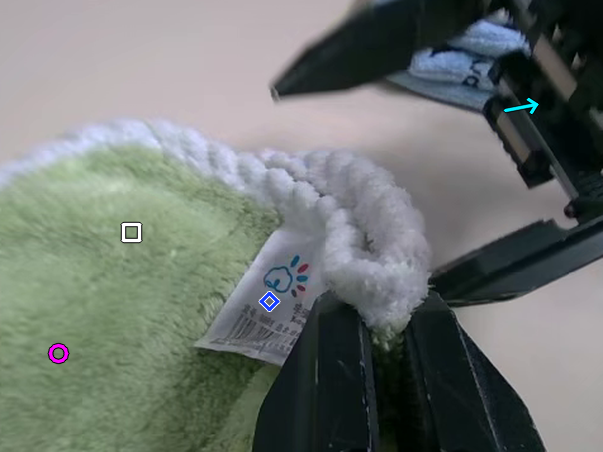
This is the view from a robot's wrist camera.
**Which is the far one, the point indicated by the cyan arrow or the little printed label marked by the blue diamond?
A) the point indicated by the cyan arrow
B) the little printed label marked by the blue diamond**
A

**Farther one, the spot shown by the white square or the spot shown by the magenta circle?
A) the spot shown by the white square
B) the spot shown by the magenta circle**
A

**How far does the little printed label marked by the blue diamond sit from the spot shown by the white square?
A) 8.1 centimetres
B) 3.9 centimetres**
B

